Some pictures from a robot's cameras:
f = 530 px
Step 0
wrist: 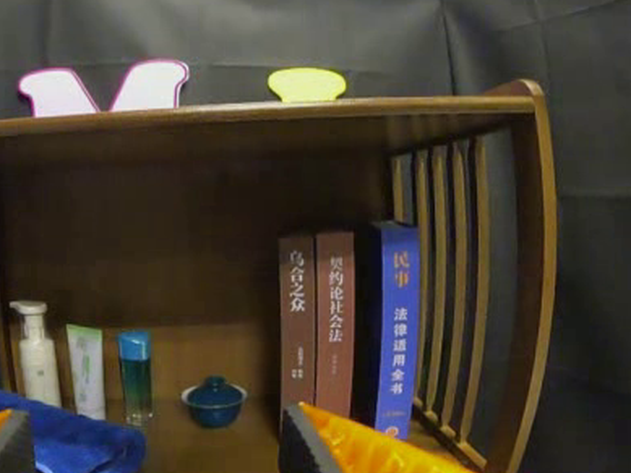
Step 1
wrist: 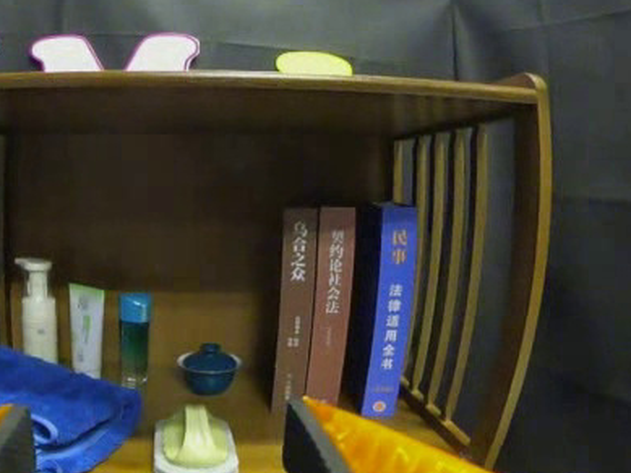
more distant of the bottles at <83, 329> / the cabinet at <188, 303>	The cabinet.
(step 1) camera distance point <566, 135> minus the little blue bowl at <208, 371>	368 mm.
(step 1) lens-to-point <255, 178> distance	703 mm.
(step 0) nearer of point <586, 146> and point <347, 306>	Point <347, 306>.
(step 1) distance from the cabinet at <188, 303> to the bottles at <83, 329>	159 mm.
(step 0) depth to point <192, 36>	1024 mm.
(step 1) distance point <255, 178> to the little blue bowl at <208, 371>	294 mm.
